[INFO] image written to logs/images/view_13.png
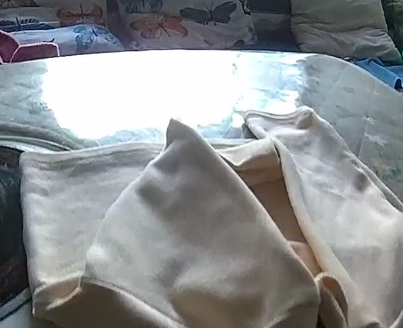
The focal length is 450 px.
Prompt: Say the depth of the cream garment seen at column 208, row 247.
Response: About 0.233 metres.

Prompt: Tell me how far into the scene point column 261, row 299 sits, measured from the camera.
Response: About 0.192 metres.

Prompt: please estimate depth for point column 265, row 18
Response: About 2.125 metres.

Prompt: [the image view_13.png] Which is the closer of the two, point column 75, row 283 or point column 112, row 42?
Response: Point column 75, row 283.

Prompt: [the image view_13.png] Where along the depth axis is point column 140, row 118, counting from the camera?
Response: About 0.434 metres.

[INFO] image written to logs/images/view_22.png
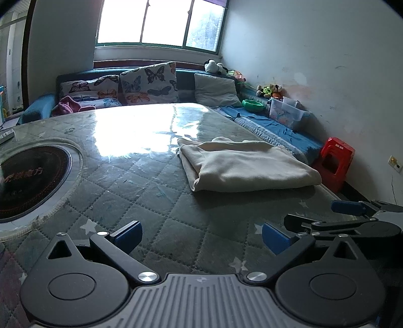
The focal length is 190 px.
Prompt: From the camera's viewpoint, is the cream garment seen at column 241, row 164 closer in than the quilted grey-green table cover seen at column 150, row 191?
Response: No.

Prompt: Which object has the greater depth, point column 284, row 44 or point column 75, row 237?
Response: Point column 284, row 44.

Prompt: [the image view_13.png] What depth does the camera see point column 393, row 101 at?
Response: About 0.596 metres.

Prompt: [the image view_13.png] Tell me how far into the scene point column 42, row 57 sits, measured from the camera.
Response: About 1.363 metres.

